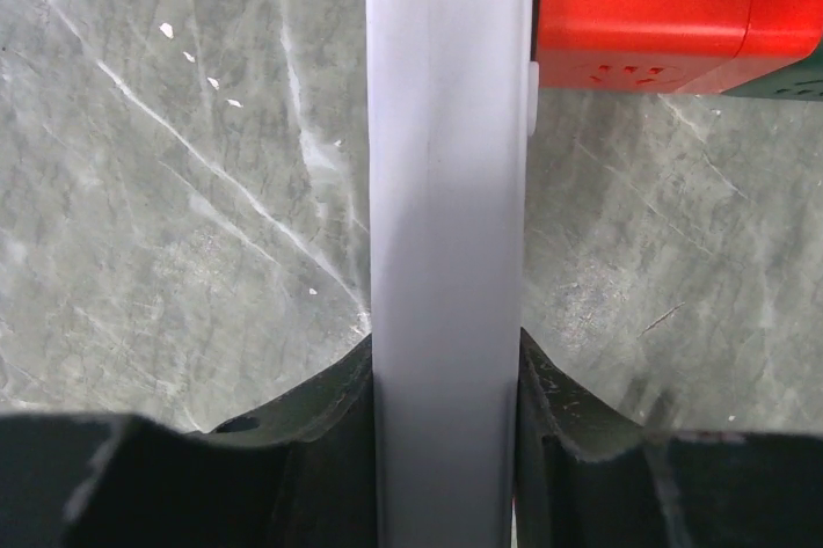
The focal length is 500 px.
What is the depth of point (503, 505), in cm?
10.6
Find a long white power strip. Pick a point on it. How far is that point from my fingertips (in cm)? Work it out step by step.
Where the fingertips would meet: pixel (455, 335), depth ~ 14.9 cm
Long white power strip: pixel (451, 104), depth ~ 9.0 cm
Forward = object depth - fingertip depth = 9.0 - 14.9 = -5.9 cm
Right of the fingertips ~ 0.2 cm
Down from the fingertips ~ -4.9 cm
Distance = sqrt(forward**2 + right**2 + down**2) = sqrt((-5.9)**2 + 0.2**2 + (-4.9)**2) = 7.7 cm
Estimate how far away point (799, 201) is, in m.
0.18
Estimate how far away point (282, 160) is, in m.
0.17
